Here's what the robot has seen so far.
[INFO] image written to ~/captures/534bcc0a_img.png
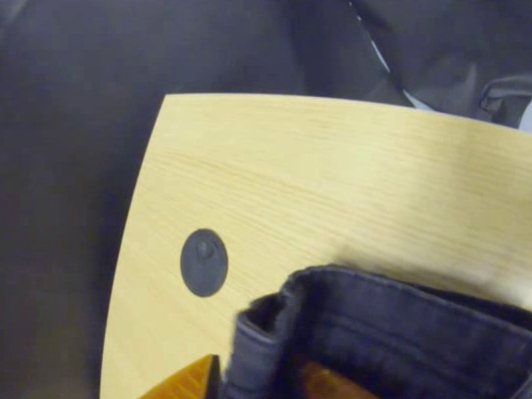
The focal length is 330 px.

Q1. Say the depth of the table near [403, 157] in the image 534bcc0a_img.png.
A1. 161 mm.

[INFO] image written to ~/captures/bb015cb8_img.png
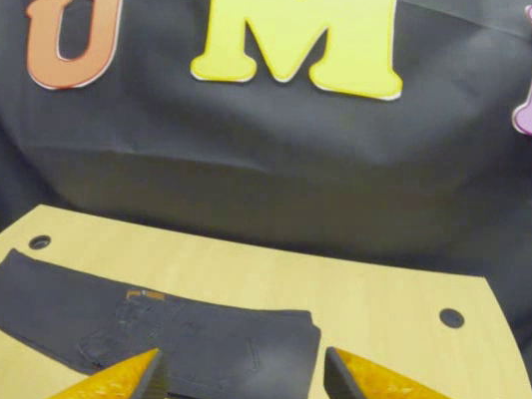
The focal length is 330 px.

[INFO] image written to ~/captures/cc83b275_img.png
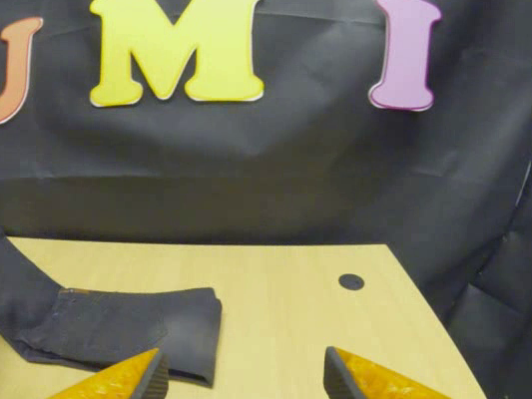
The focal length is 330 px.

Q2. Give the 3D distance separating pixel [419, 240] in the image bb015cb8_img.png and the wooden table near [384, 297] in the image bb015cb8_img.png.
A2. 152 mm.

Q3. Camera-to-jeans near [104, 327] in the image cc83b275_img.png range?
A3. 410 mm.

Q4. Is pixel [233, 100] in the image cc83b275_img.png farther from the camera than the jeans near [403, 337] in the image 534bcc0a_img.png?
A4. Yes.

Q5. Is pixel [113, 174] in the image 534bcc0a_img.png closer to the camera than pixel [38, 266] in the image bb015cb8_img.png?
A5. Yes.

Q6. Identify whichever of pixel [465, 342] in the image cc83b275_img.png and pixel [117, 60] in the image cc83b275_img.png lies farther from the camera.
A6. Pixel [465, 342] in the image cc83b275_img.png.

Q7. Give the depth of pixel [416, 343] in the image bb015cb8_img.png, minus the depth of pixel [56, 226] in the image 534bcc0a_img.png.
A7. 132 mm.

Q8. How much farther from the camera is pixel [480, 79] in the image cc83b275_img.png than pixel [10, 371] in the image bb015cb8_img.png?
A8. 271 mm.

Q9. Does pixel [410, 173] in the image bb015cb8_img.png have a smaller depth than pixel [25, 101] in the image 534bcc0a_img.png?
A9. No.

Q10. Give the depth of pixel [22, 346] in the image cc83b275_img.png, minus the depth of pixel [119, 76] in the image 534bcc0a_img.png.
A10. 46 mm.

